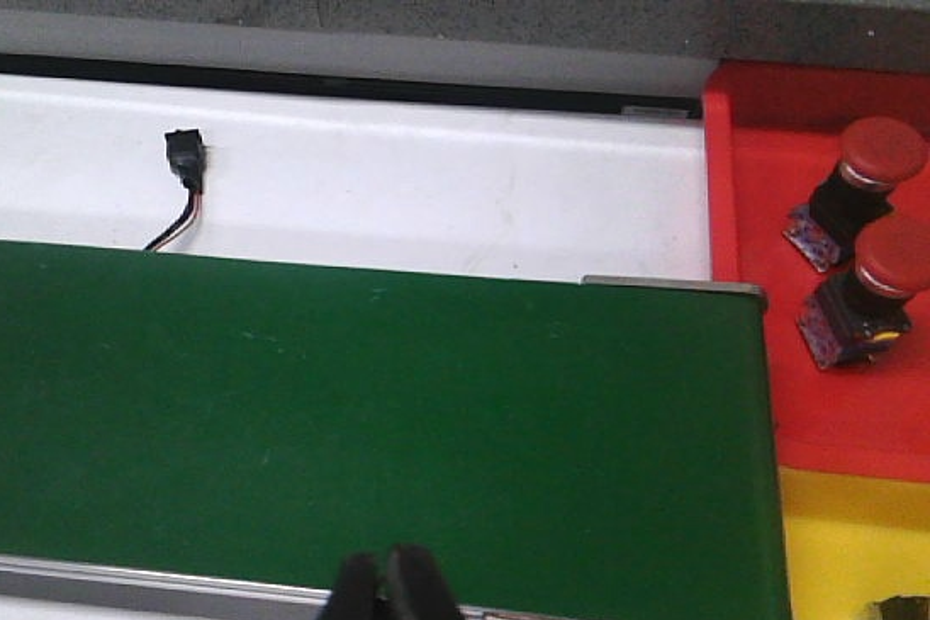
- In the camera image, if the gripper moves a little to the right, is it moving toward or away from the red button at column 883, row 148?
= toward
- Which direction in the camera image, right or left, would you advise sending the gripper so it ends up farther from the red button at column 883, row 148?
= left
